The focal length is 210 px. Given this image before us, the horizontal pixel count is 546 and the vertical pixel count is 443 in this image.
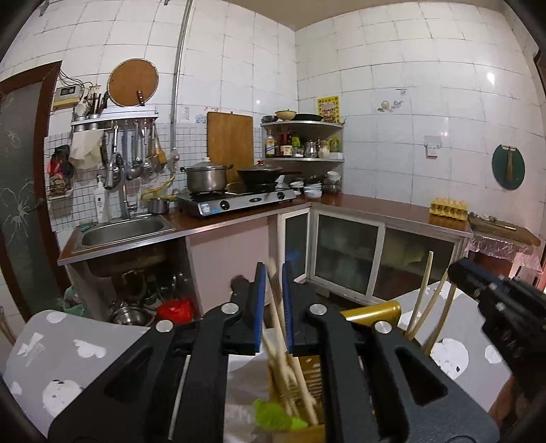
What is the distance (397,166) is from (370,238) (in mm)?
727

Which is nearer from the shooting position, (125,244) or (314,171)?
(125,244)

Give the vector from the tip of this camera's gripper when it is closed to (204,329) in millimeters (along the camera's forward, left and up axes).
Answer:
(-66, 24, -5)

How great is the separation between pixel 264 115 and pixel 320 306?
76.88 inches

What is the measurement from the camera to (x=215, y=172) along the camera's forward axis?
3.693 feet

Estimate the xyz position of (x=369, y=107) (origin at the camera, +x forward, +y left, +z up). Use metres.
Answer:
(1.518, -0.836, 0.951)

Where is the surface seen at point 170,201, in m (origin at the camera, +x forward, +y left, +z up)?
(1.236, 0.655, 0.101)

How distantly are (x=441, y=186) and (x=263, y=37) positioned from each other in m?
2.118

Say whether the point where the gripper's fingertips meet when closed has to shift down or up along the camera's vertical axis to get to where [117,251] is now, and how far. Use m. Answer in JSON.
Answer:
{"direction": "down", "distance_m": 0.101}

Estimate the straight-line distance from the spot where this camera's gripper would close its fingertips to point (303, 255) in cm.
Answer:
146.0

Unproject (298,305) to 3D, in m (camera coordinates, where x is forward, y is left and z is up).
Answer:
(0.082, -0.011, -0.037)

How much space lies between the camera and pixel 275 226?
4.274 ft

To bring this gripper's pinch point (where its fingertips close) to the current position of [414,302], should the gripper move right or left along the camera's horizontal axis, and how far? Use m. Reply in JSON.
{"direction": "right", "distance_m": 0.310}

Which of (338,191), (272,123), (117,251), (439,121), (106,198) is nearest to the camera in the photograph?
(117,251)

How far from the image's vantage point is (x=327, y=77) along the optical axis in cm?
172.2

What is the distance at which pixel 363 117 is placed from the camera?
1585mm

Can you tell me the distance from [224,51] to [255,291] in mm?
1937

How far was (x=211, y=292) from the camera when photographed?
1.079m

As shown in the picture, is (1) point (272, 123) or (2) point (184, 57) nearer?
(2) point (184, 57)

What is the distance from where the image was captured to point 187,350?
63 millimetres

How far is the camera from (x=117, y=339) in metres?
0.250

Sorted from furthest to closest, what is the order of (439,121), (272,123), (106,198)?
(272,123) → (439,121) → (106,198)

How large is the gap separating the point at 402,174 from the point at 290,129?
1045 millimetres

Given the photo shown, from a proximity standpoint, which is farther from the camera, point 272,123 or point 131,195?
point 272,123

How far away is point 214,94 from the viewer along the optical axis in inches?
55.12

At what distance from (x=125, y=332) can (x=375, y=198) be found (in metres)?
1.826

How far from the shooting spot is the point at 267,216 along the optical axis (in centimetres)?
129.2
